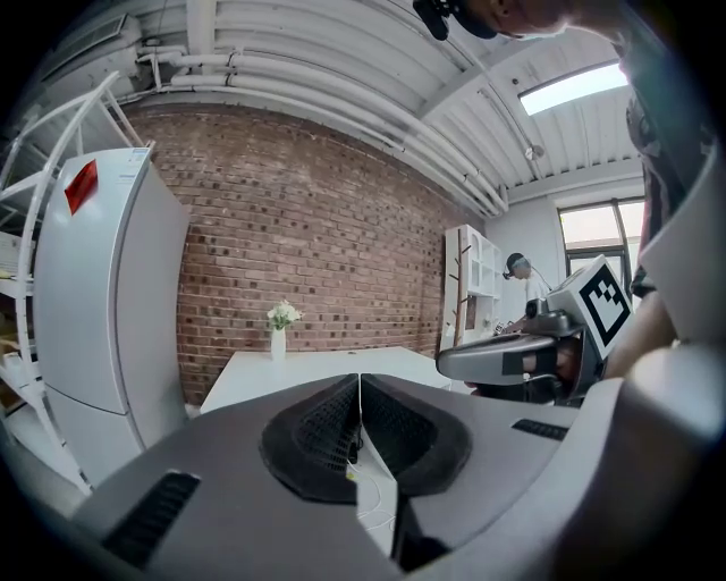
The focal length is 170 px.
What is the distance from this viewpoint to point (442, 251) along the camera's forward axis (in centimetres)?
176.9

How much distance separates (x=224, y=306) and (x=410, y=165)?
2089 millimetres

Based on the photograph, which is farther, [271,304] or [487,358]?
[271,304]

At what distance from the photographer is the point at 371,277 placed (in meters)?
1.306

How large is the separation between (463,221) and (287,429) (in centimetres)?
265.0

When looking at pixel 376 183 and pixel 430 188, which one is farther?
pixel 430 188

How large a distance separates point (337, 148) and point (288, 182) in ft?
1.847

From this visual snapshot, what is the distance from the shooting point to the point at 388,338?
1.378 meters

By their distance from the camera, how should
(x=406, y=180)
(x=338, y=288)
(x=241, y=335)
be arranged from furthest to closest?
1. (x=406, y=180)
2. (x=338, y=288)
3. (x=241, y=335)

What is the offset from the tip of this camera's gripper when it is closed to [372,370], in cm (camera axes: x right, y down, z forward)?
(5.1, 37.6, 75.6)

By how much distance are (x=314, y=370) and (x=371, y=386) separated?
2.665ft

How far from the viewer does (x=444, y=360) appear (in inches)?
5.80

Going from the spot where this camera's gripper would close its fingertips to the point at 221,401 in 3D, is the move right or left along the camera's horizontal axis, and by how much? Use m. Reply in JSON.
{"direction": "left", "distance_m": 0.461}

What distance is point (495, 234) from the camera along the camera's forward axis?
88.96 inches

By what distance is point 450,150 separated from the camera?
1251 millimetres

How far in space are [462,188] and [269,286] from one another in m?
2.415

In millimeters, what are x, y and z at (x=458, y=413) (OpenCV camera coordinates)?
(40, 50, 55)

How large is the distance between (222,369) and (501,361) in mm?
1238

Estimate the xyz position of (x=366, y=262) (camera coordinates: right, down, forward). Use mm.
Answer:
(40, -212, 1290)

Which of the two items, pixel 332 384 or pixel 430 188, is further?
pixel 430 188

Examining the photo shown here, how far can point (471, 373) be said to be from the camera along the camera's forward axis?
5.12 inches

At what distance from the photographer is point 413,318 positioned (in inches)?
59.93

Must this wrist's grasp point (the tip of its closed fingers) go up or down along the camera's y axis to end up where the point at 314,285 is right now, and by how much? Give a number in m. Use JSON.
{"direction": "up", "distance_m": 0.086}

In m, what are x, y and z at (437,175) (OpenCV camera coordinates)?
(0.856, -1.306, 1.634)

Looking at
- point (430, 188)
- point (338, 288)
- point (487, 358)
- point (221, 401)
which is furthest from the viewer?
point (430, 188)

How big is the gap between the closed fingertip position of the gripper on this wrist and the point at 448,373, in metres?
0.086

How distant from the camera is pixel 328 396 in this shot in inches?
3.34
